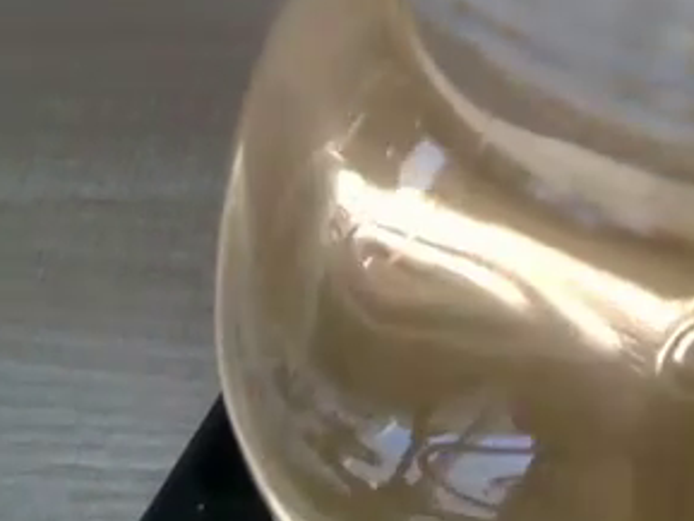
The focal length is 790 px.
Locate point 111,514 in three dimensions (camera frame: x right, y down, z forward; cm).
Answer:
(-5.4, 6.0, 19.2)

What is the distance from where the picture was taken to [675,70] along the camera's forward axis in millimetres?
225

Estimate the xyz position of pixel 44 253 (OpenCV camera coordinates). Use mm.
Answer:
(-82, -2, 233)

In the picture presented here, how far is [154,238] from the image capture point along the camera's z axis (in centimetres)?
22.9

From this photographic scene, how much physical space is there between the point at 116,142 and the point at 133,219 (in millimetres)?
30

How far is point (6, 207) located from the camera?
24.4 centimetres

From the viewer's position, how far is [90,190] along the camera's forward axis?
0.794 feet

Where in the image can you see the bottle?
(685,344)

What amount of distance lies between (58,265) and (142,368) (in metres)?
0.043

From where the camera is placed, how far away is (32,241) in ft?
0.775

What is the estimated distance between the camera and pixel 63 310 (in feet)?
0.731

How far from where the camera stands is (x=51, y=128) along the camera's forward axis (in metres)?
0.257

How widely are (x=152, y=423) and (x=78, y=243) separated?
6.1 cm

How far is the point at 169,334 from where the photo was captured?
21.3 centimetres

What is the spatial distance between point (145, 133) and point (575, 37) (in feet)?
0.437
